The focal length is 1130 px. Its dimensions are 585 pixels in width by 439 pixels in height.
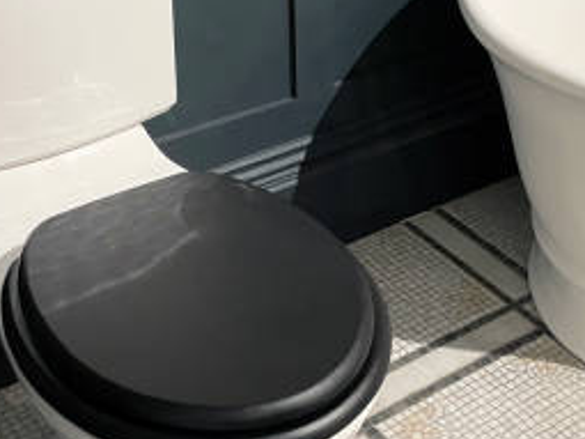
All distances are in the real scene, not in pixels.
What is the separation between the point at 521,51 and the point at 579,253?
1.24ft

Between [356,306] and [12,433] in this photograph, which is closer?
[356,306]

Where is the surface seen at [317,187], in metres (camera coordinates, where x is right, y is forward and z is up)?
(0.05, 2.03, 0.06)

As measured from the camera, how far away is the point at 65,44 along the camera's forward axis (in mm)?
1413

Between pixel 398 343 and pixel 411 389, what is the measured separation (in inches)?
4.3

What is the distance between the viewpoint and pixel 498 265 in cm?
203

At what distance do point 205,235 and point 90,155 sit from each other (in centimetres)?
25

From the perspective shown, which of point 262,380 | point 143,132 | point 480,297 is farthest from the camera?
point 480,297

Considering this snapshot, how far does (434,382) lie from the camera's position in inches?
70.5

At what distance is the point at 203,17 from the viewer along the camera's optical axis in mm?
1742

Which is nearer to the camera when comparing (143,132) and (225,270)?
(225,270)

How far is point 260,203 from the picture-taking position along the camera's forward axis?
1405 millimetres

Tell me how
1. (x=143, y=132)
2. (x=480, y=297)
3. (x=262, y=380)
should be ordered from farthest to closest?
1. (x=480, y=297)
2. (x=143, y=132)
3. (x=262, y=380)

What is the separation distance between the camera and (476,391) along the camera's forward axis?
1.77 meters

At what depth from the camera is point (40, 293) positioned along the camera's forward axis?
128 cm

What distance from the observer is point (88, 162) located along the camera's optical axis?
150cm

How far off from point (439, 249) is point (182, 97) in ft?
1.91

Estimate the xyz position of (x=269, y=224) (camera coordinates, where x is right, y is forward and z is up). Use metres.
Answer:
(-0.03, 1.36, -0.01)

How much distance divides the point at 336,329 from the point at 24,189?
473 millimetres

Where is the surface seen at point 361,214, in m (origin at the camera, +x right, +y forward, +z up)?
(0.13, 2.11, 0.01)

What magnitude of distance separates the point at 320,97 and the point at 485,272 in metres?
0.43

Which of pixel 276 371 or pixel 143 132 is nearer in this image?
pixel 276 371

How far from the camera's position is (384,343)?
126 cm
